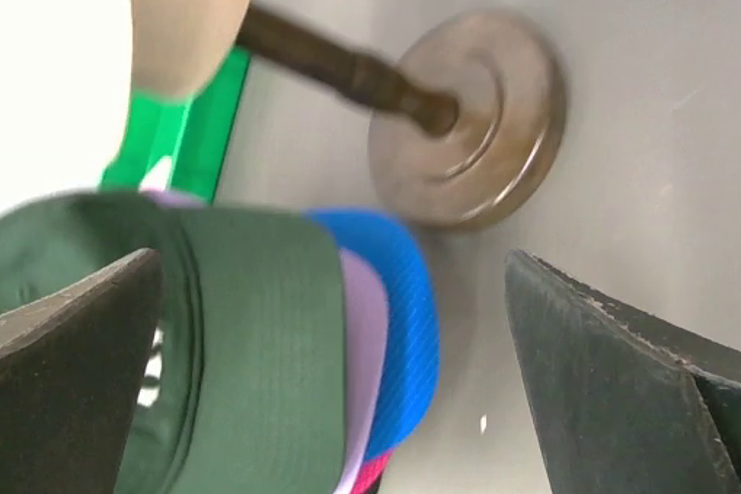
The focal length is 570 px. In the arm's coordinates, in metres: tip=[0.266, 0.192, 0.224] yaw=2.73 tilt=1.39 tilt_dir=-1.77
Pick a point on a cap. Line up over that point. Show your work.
Cap: at (238, 434)
Where the gripper would land: (657, 342)
Gap right in the picture ≈ -0.127 m
Gap up in the picture ≈ -0.041 m
Picture right, in the arm's axes = (cos(yaw), sin(yaw)) = (cos(2.73), sin(2.73)) = (-0.916, 0.400)
Picture up, in the arm's axes = (-sin(yaw), cos(yaw)) = (-0.400, -0.916)
Move = gap right × picture right + gap up × picture up = -0.127 × (-0.916, 0.400) + (-0.041) × (-0.400, -0.916) = (0.133, -0.013) m
Goal = tip + move = (0.266, 0.192) + (0.133, -0.013) = (0.399, 0.179) m
Distance to move = √(0.133² + (-0.013)²) = 0.134 m
Already lined up (within 0.02 m)? 0.134 ≥ 0.02, so no
